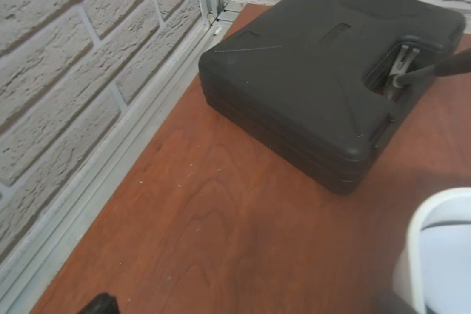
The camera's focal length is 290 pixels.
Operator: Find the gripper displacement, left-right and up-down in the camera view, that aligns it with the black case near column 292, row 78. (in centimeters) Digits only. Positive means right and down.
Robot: (4.0, -1.7)
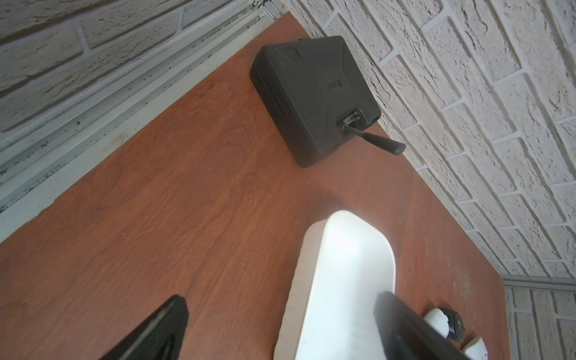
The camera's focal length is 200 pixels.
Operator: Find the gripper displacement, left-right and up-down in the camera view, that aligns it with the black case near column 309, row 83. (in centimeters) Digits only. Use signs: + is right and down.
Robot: (4.3, -7.9)
